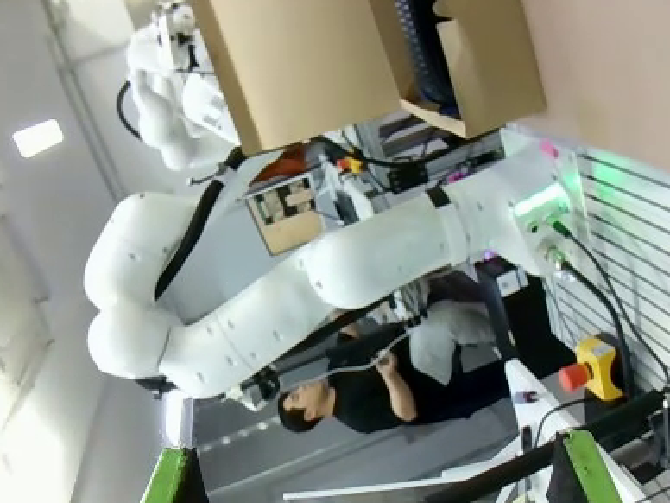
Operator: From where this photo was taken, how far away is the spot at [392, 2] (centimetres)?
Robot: The camera is 70.7 cm from the spot at [392, 2].
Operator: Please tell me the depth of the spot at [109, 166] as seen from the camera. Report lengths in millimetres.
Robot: 5849 mm.
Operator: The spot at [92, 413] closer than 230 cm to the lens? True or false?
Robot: False
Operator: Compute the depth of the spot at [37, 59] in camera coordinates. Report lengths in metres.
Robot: It's about 4.670 m away.
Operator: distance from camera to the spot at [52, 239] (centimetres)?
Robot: The depth is 384.3 cm.
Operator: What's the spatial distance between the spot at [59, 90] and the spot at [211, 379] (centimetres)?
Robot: Roughly 501.3 cm in a straight line.
